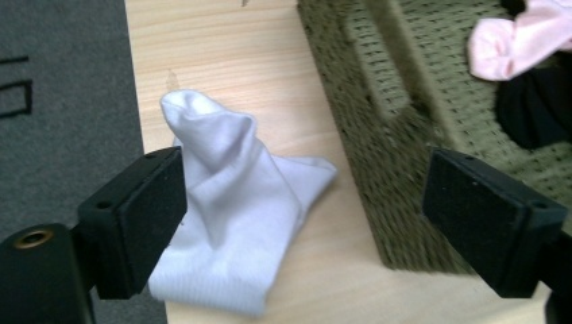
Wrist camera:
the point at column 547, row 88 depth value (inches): 10
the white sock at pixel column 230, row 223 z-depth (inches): 8
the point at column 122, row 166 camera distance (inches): 34
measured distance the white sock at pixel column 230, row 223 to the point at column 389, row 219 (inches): 4
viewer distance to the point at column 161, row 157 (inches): 3
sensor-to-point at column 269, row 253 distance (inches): 8
